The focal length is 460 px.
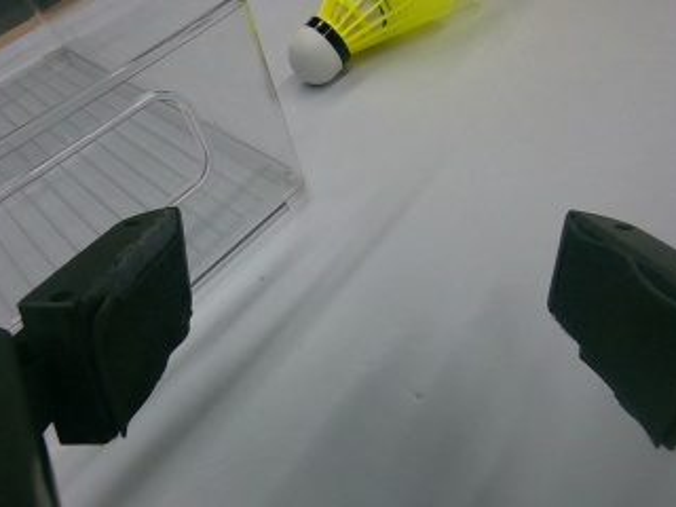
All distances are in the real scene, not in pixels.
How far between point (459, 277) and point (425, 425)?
4.9 cm

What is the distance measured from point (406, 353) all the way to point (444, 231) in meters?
0.048

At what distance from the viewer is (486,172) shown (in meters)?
0.173

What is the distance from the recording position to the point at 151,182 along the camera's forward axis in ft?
0.679

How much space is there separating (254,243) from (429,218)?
66 millimetres

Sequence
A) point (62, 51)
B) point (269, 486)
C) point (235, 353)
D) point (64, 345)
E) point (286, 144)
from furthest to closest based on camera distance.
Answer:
point (62, 51)
point (286, 144)
point (235, 353)
point (269, 486)
point (64, 345)

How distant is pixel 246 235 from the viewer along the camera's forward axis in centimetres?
17.6

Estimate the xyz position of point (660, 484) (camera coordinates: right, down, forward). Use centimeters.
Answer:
(7.4, 5.3, 10.5)

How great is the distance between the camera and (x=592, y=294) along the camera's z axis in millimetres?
85

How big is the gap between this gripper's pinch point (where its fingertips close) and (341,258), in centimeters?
5.1

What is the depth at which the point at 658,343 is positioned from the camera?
0.235 feet

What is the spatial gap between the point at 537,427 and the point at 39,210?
22.1cm

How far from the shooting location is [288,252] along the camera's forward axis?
0.168m

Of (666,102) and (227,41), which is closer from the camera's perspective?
(227,41)

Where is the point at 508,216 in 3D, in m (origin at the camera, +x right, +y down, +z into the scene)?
(0.059, -0.013, 0.159)

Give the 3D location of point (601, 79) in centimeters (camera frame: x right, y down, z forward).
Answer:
(11.2, -7.4, 19.3)

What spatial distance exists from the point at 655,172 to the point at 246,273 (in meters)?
0.149

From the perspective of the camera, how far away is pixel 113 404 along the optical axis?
0.232ft

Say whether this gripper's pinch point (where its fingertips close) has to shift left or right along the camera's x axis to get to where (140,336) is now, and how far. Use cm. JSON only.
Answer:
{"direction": "left", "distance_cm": 4.5}

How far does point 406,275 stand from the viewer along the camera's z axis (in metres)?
0.152

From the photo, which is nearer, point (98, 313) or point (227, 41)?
point (98, 313)

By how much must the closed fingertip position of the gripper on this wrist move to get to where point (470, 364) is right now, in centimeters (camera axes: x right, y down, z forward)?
(2.7, 3.0, 1.9)

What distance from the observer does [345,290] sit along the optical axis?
0.154 metres

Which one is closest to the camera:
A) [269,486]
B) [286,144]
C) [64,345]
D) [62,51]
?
[64,345]

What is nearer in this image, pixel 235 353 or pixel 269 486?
pixel 269 486

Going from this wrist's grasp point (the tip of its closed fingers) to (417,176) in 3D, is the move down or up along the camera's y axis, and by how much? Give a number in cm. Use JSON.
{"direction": "up", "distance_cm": 3.2}

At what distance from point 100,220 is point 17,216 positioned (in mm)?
47
